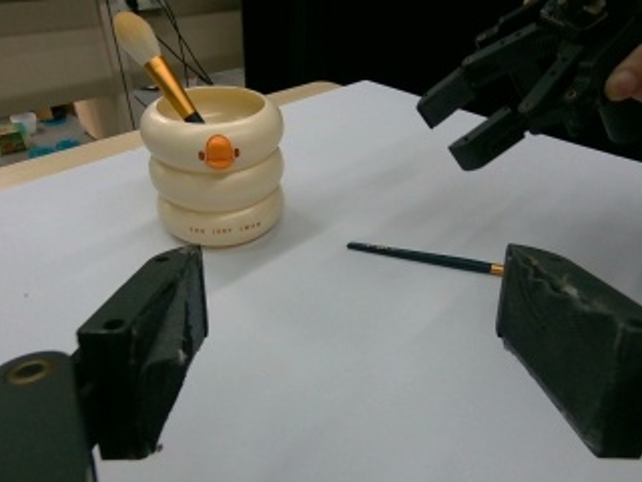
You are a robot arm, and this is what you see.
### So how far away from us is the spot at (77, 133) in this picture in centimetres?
205.1 cm

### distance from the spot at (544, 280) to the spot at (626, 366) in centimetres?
2.1 cm

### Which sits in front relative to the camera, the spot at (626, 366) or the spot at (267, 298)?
the spot at (626, 366)

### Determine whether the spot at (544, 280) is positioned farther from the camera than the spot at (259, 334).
no

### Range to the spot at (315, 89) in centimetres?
69.8 cm

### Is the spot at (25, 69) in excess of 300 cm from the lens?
no

